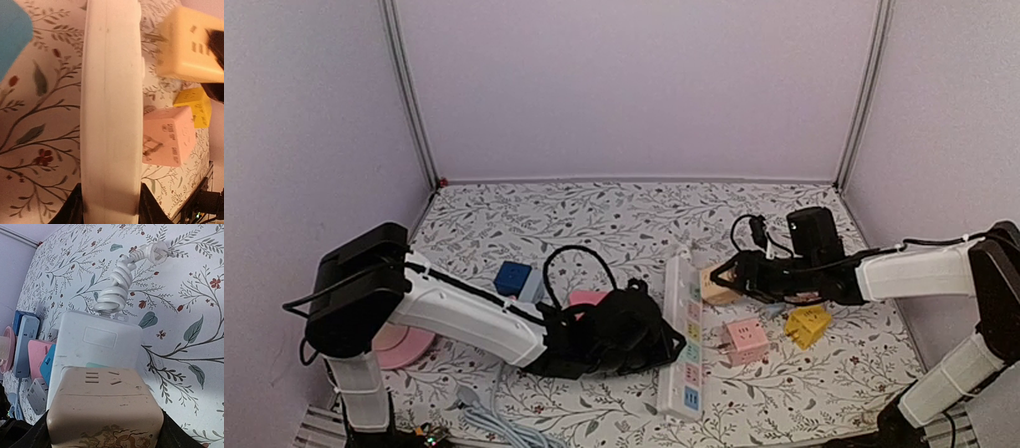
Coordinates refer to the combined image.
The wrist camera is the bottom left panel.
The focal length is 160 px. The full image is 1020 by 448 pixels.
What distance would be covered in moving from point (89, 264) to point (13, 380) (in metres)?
0.492

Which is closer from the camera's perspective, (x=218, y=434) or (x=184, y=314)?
(x=218, y=434)

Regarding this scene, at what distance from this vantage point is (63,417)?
0.061 m

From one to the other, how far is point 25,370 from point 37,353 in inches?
5.75

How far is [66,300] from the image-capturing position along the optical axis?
331 millimetres

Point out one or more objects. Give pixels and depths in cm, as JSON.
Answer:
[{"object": "plug", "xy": [157, 253], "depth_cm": 18.1}]

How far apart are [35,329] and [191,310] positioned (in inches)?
13.84

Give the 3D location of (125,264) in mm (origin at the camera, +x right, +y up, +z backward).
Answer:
(15, 82, -168)

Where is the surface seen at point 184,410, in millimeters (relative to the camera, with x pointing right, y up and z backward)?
(77, -77, -142)

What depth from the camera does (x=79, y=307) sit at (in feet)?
0.957

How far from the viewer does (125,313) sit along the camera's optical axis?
220mm

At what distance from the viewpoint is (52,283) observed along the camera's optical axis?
1.305 ft

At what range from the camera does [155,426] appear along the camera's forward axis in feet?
0.220

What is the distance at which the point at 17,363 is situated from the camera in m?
0.358

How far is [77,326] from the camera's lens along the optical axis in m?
0.143

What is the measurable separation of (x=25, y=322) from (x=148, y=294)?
0.299 m

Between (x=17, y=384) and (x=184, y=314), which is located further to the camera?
(x=17, y=384)

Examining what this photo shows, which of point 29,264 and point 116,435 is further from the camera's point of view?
point 29,264
